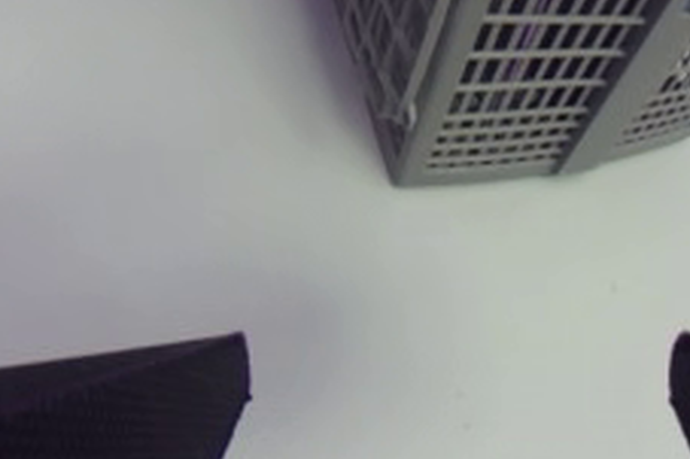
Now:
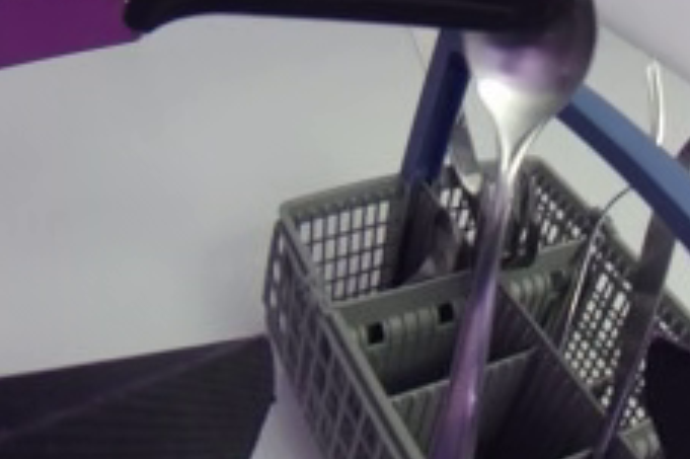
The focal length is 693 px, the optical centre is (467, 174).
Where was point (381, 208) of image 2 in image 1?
out of view
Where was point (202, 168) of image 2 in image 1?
out of view
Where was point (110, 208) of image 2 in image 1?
out of view
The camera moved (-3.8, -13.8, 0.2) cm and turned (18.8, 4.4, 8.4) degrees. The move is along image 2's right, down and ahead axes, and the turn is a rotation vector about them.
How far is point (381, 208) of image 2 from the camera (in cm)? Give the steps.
In image 1: out of view, so can't triangulate
Estimated depth ~ 35.2 cm
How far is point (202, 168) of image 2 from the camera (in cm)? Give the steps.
In image 1: out of view, so can't triangulate
Estimated depth ~ 49.9 cm
